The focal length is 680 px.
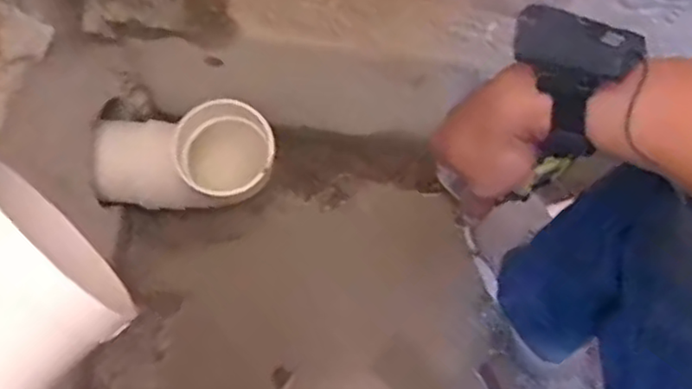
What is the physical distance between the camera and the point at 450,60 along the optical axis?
80.4cm

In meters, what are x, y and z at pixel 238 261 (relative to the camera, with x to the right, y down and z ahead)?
(-0.161, 0.100, 1.024)

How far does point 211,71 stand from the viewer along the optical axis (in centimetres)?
87.1

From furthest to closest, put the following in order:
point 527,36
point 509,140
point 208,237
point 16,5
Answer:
point 208,237 → point 16,5 → point 509,140 → point 527,36

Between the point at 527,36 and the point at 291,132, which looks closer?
the point at 527,36

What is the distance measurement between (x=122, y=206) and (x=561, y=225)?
0.574m

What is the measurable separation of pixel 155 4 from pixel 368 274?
50.6cm

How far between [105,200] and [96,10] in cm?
24.5

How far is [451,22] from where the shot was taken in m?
0.781

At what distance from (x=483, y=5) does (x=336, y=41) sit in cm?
17.5

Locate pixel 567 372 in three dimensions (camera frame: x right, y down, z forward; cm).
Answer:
(29.7, 23.8, 91.6)

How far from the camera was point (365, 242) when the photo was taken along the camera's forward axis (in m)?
1.042

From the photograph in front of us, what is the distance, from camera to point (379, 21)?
794 millimetres

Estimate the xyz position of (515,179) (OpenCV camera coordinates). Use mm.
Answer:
(115, -10, 467)

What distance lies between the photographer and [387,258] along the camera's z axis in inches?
41.41

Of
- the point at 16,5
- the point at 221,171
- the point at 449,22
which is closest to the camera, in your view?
the point at 16,5

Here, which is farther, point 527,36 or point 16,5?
point 16,5

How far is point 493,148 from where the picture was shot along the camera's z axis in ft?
1.528

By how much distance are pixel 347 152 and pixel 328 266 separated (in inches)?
7.42

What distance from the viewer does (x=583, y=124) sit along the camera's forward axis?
1.371 feet

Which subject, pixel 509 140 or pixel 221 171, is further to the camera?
pixel 221 171

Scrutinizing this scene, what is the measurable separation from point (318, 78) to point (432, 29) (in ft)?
0.636

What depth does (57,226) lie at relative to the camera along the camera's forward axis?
0.388 m
